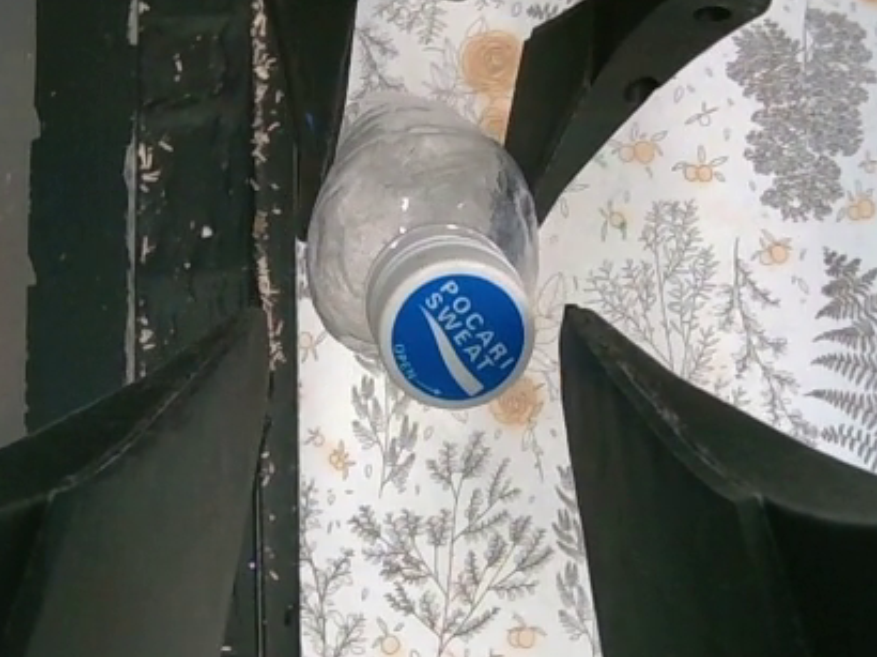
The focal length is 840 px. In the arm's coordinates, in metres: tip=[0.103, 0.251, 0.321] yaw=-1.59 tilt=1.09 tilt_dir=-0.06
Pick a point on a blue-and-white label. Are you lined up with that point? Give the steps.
Blue-and-white label: at (456, 341)
Where the gripper would land if it went straight down: (412, 327)
Error right in the picture ≈ 0.008 m
Error up in the picture ≈ -0.002 m
Picture right, in the arm's axes = (cos(yaw), sin(yaw)) = (cos(-1.59), sin(-1.59)) = (-0.019, -1.000)
Picture up, in the arm's axes = (-sin(yaw), cos(yaw)) = (1.000, -0.019)
Move = error right * picture right + error up * picture up = 0.008 * (-0.019, -1.000) + (-0.002) * (1.000, -0.019) = (-0.002, -0.008) m
New position = tip + move = (0.103, 0.251) + (-0.002, -0.008) = (0.101, 0.243) m
Distance to move = sqrt((-0.002)^2 + (-0.008)^2) = 0.008 m
Lined up (within 0.02 m)? 0.008 < 0.02, so yes
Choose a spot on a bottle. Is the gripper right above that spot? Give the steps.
Bottle: at (424, 245)
Where the gripper would land if it went straight down: (412, 327)
Error right in the picture ≈ 0.003 m
Error up in the picture ≈ 0.017 m
Picture right, in the arm's axes = (cos(yaw), sin(yaw)) = (cos(-1.59), sin(-1.59)) = (-0.019, -1.000)
Picture up, in the arm's axes = (-sin(yaw), cos(yaw)) = (1.000, -0.019)
Move = error right * picture right + error up * picture up = 0.003 * (-0.019, -1.000) + 0.017 * (1.000, -0.019) = (0.017, -0.003) m
New position = tip + move = (0.103, 0.251) + (0.017, -0.003) = (0.120, 0.248) m
Distance to move = sqrt(0.017^2 + (-0.003)^2) = 0.017 m
Lined up (within 0.02 m)? 0.017 < 0.02, so yes
